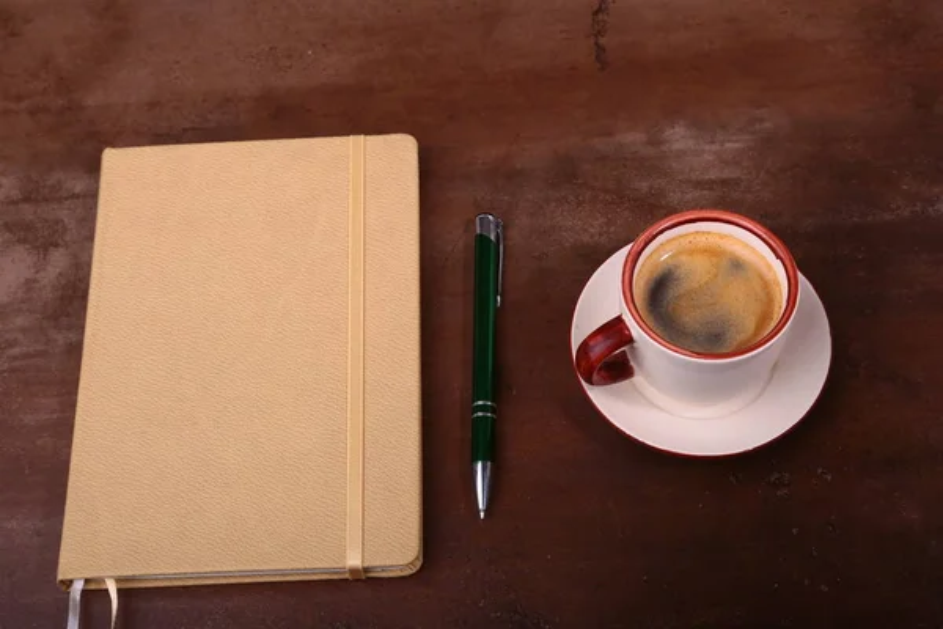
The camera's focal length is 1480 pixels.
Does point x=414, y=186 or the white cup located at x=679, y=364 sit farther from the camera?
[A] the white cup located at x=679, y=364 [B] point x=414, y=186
[B]
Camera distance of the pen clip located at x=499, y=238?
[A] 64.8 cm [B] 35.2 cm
[A]
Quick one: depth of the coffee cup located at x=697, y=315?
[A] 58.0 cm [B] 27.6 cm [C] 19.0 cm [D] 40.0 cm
[A]
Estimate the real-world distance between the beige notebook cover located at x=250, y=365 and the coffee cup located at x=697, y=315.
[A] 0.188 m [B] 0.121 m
[A]
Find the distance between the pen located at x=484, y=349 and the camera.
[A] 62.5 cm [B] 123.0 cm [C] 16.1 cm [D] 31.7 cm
[A]
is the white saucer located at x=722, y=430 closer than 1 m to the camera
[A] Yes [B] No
[A]
